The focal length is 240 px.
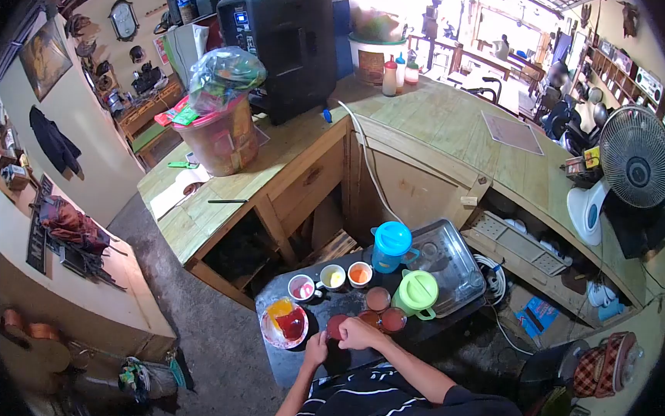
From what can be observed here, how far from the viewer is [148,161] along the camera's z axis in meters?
2.02

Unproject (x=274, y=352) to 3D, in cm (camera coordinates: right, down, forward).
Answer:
(-18.6, 46.8, 64.8)

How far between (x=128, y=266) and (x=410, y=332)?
6.191 ft

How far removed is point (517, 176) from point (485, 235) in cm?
31.1

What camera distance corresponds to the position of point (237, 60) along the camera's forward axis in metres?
0.50

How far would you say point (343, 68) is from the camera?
2.847ft

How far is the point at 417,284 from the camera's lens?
57.3cm

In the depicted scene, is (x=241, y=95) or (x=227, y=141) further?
(x=227, y=141)

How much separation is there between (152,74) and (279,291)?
10.774 ft

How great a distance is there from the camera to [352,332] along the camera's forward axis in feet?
1.72

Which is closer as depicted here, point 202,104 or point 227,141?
point 202,104

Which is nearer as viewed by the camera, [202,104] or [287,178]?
[202,104]

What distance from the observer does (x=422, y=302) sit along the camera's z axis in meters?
0.56

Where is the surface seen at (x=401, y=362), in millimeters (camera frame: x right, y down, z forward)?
(155, 350, 435)

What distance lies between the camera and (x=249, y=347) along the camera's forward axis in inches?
48.10

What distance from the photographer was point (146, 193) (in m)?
0.68

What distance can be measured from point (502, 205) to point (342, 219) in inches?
33.09

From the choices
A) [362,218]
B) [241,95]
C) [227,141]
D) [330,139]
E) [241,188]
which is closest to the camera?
[241,95]

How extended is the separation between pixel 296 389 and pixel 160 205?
687 millimetres

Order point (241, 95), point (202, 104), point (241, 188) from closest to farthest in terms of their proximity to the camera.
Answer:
point (202, 104)
point (241, 95)
point (241, 188)

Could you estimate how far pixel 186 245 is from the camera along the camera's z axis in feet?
1.86

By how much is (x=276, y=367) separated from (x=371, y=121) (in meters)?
0.92

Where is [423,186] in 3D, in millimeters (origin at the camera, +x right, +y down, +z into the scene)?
(366, -84, 906)
